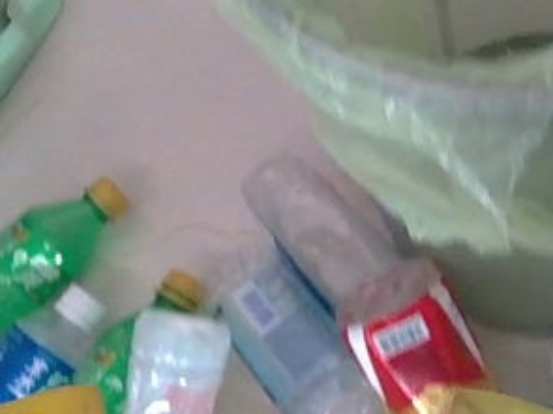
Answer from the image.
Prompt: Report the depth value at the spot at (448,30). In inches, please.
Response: 19.1 in

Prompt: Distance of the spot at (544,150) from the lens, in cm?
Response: 20.6 cm

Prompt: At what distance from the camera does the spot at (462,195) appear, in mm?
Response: 226 mm

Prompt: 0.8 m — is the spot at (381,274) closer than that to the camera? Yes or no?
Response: yes

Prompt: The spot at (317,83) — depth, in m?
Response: 0.228 m

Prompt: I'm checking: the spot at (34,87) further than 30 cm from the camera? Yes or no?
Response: yes

